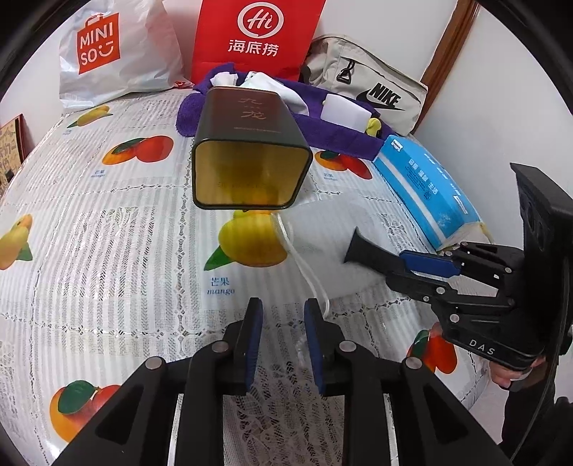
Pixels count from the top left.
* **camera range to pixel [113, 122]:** 198 mm
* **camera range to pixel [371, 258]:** 170 mm
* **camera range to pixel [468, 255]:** 143 mm
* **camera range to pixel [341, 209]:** 206 mm
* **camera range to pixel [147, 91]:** 257 mm
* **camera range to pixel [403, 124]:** 445 mm
